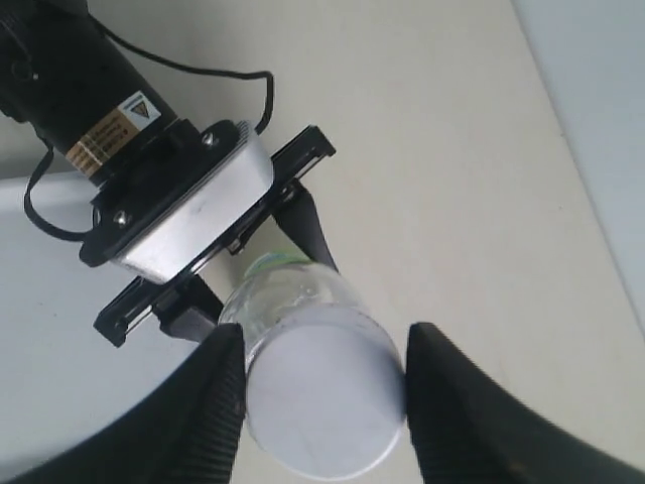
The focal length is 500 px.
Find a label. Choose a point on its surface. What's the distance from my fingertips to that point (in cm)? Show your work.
Where the fingertips would meet: at (328, 361), depth ≈ 12.0 cm
Label: at (135, 113), depth ≈ 23.8 cm
Ahead = object depth - fingertip depth = 23.8 - 12.0 = 11.8 cm
Right of the fingertips ≈ -9.0 cm
Down from the fingertips ≈ -8.6 cm
Straight-line distance = √(ahead² + right² + down²) = √(11.8² + (-9.0)² + (-8.6)²) = 17.2 cm
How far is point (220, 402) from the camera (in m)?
0.09
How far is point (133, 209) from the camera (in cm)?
19.5
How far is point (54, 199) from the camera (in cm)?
33.3
